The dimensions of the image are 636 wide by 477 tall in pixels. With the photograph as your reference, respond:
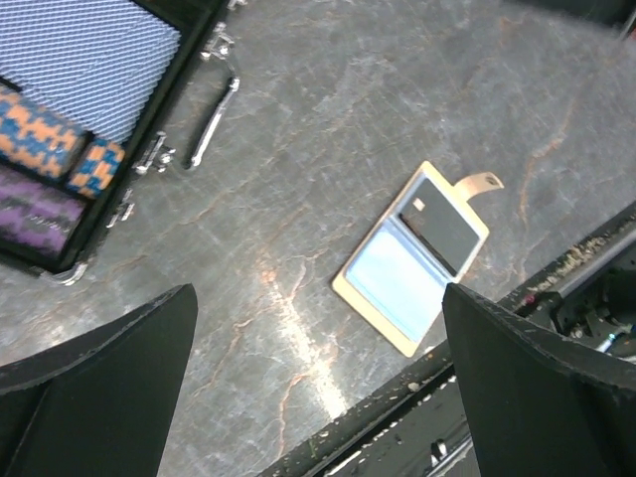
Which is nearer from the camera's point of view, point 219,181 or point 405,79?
point 219,181

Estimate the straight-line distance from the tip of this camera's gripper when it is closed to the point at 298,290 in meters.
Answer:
0.21

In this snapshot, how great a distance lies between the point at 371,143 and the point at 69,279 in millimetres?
265

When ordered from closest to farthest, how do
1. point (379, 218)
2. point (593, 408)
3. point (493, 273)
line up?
point (593, 408)
point (379, 218)
point (493, 273)

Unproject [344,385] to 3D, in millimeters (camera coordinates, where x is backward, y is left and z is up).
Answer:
(-368, -23, -126)

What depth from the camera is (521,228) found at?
462 mm

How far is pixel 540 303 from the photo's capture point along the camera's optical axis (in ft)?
1.52

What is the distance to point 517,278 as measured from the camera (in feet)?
1.49

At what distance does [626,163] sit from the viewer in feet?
1.78

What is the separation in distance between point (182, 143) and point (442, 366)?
311 mm

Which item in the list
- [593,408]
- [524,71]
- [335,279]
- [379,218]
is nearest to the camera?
[593,408]

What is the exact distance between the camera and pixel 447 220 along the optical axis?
41.7cm

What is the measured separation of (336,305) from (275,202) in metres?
0.10

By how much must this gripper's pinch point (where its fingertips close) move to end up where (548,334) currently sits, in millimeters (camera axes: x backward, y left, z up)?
(53, -52, -3)

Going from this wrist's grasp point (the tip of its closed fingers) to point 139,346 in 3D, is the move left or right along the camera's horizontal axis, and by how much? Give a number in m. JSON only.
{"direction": "left", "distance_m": 0.043}

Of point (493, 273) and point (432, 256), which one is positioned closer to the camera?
point (432, 256)

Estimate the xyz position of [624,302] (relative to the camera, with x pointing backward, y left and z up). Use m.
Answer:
(-0.466, -0.339, -0.071)

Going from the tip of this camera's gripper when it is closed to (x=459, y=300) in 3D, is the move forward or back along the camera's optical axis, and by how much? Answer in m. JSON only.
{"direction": "back", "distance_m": 0.020}

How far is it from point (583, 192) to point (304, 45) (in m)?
0.37

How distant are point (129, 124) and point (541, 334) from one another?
0.920ft

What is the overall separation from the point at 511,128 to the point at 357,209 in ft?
0.71

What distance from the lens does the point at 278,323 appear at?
1.146ft

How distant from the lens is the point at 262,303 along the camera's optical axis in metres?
0.35

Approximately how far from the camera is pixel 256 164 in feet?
1.16

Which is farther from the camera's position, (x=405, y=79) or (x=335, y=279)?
(x=405, y=79)

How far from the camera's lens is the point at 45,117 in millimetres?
257

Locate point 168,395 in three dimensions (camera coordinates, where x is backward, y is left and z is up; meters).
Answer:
(-0.120, 0.042, -0.044)
